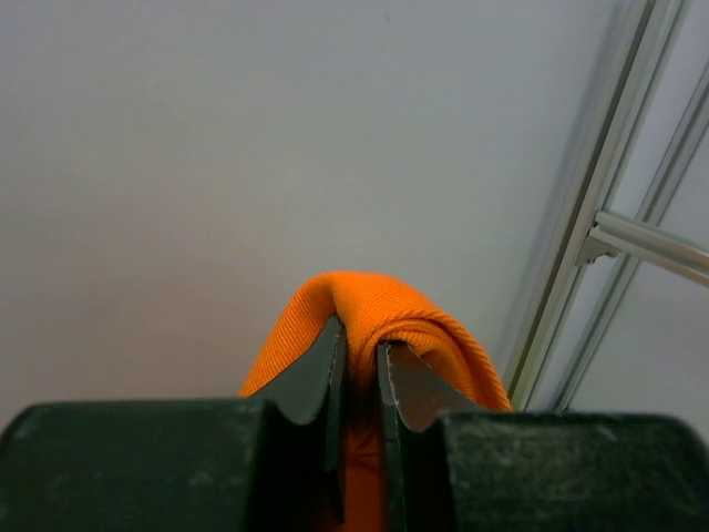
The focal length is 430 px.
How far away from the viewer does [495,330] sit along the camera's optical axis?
0.553m

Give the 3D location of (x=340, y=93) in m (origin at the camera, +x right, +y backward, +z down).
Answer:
(-0.013, -0.286, -0.115)

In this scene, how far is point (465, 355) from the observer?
13.3 cm

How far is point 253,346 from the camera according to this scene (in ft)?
1.141

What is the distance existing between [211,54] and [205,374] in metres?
0.225

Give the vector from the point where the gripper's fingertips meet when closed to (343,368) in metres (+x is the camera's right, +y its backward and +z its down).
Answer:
(-0.005, 0.047, 0.005)

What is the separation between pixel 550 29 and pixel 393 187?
0.189 m

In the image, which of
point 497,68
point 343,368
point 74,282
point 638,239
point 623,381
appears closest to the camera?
point 343,368

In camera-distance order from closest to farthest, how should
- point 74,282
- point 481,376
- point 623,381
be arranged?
point 481,376, point 74,282, point 623,381

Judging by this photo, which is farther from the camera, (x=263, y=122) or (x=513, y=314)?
(x=513, y=314)

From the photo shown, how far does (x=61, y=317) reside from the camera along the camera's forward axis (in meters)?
0.251

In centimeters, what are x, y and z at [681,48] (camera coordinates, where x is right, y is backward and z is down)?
(37.9, -50.5, -25.7)

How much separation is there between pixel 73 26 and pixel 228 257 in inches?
5.96

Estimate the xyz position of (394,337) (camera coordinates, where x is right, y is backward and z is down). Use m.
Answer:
(0.009, -0.112, 0.018)

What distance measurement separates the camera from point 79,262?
24.3 cm

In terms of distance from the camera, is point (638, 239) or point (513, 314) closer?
point (638, 239)

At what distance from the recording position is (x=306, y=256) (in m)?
0.337

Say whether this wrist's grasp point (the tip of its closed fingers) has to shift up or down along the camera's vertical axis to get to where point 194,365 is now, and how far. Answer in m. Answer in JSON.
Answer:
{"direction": "down", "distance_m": 0.055}

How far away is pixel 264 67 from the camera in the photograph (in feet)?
0.819

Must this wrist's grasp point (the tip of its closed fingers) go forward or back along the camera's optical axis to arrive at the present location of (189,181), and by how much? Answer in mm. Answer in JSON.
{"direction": "forward", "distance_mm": 108}

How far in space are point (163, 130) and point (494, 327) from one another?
444 mm

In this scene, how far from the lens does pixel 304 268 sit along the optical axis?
0.342m

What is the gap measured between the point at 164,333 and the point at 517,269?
39.0 centimetres

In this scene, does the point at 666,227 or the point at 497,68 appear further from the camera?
the point at 666,227

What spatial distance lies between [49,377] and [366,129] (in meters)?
0.263

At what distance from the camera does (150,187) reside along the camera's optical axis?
246mm

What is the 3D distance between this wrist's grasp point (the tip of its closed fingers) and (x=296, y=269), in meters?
0.196
